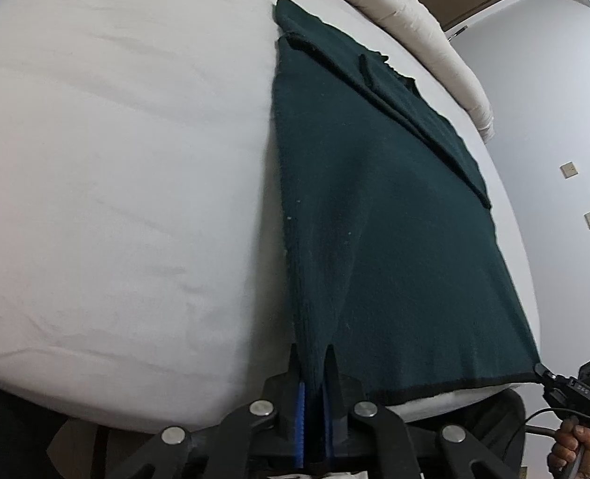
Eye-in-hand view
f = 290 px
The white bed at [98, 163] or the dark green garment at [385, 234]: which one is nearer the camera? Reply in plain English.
Closer: the white bed

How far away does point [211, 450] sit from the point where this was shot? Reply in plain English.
2.3 in from the camera.

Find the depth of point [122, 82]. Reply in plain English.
Its depth is about 5.0 in.

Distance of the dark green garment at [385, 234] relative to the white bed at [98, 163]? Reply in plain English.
roughly 7.0 in

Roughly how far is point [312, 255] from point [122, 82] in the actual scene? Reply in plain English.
They're about 6.0 in apart.

